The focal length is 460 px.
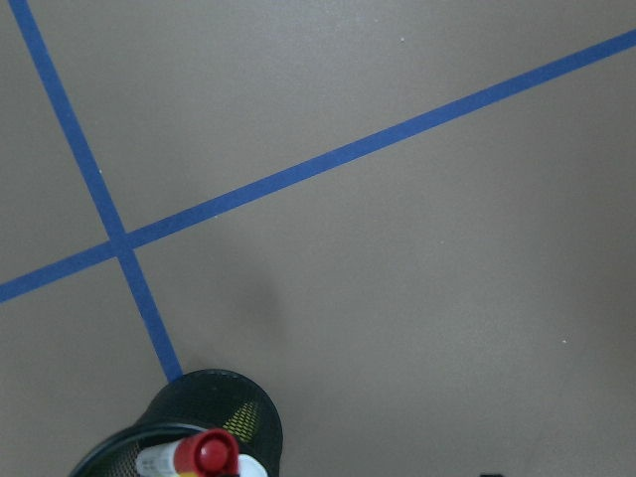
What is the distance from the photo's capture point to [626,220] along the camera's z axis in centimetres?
28.5

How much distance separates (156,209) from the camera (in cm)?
26.9

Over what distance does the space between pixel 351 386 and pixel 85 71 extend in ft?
0.80

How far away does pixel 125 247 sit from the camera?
0.878 ft

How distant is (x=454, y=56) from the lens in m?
0.28

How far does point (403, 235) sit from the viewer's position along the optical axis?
27.7cm

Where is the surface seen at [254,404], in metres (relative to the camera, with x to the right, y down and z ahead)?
(-0.033, 0.088, 0.241)

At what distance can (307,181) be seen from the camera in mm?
275

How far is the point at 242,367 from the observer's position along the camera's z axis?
0.882 feet

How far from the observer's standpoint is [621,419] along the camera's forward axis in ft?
0.92

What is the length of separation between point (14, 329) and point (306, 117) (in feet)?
0.69

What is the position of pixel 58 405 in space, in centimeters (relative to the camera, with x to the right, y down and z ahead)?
(-14.9, 9.7, 26.2)

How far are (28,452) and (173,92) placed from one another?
0.22 metres

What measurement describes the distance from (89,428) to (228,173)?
0.548 ft

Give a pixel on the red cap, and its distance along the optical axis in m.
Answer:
(214, 451), 0.147 m
